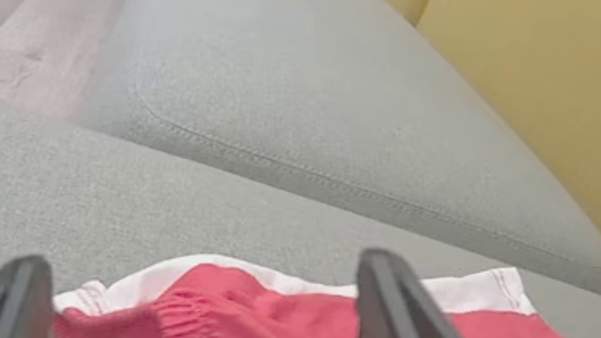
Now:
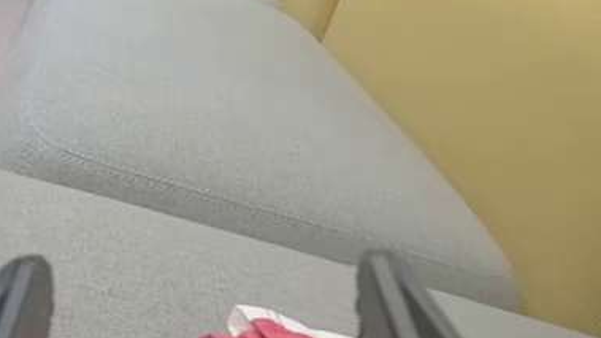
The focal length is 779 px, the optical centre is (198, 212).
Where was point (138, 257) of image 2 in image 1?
[256, 224]
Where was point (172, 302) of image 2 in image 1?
[291, 267]
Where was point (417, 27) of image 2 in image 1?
[519, 14]
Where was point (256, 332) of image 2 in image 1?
hidden
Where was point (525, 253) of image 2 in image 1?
out of view
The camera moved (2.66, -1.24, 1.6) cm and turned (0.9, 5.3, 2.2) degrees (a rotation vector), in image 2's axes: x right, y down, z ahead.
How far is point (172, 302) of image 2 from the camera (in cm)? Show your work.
In image 1: (291, 267)
Lens distortion: small
Corrected for the turn = (291, 267) rotated by (-0.9, -5.3, -2.2) degrees = (221, 277)
Disparity in x = 221 - 172 = 49 px
Pixels from centre = 221 - 198 = 23 px
Depth = (focal length * move right - pixels from centre * move ahead) / disparity = (779 * 2.66 - 23 * 1.6) / 49 = (2072.14 - 36.8) / 49 = 2035.34 / 49 = 41.5 cm
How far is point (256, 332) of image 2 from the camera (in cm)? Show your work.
In image 1: hidden, so can't triangulate
Estimated depth: about 30.2 cm
